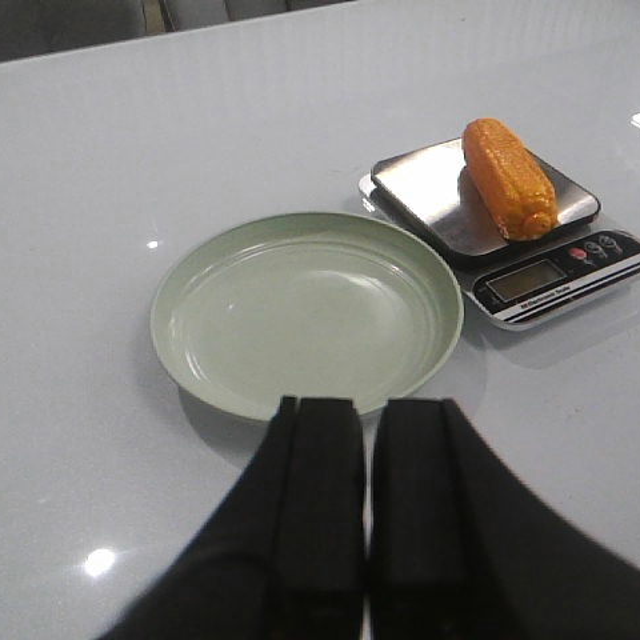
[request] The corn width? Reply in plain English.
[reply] The width of the corn is 4.4 centimetres.
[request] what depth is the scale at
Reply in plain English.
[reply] The distance from the camera to the scale is 44.3 centimetres.
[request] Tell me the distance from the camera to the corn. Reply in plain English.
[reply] The range from the camera to the corn is 43.9 centimetres.
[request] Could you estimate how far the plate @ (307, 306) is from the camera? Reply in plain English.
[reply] The z-distance from the camera to the plate @ (307, 306) is 44.8 centimetres.
